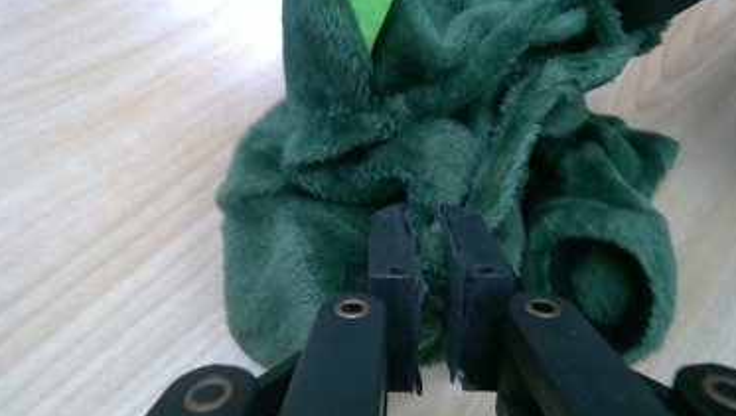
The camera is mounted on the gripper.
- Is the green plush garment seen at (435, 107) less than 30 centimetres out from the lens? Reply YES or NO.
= YES
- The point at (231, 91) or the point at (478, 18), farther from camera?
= point at (231, 91)
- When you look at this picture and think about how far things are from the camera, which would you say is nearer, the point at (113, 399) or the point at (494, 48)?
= point at (494, 48)
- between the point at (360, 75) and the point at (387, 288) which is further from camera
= point at (360, 75)
